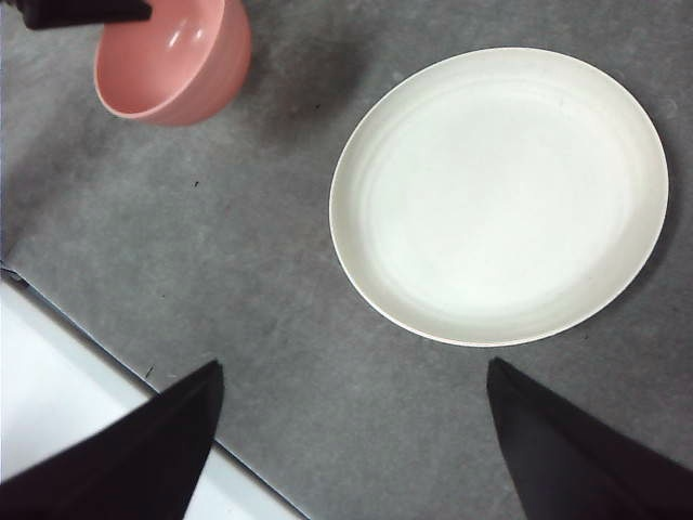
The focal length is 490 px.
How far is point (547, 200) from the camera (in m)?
0.309
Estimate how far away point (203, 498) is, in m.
0.324
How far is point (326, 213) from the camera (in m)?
0.365
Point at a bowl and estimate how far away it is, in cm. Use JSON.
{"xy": [169, 69], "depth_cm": 38.4}
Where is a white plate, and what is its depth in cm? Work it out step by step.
Pixel: (501, 184)
Endpoints: (330, 197), (666, 197)
Size in pixels = 666 − 330 = 336 px
Physical size ≈ 20.2 cm
Depth = focal length × physical size / size in pixels = 490 × 20.2 / 336 = 29.5 cm
